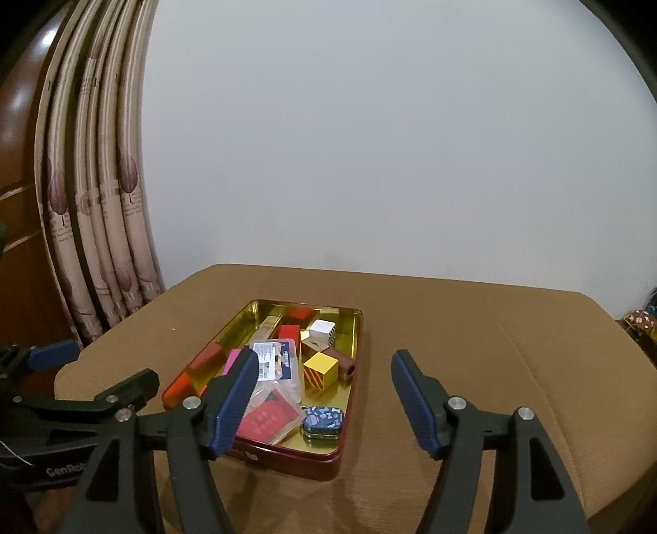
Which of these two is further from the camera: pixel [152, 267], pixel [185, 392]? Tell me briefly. Checking pixel [152, 267] against pixel [185, 392], the farther from the camera turns out to be pixel [152, 267].
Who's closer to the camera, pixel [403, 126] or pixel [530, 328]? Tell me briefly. Between pixel [530, 328] and pixel [403, 126], the nearer to the camera turns out to be pixel [530, 328].
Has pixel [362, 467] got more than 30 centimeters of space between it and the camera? No.
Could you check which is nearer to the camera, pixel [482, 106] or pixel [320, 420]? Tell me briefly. Of pixel [482, 106] and pixel [320, 420], the lower depth value goes to pixel [320, 420].
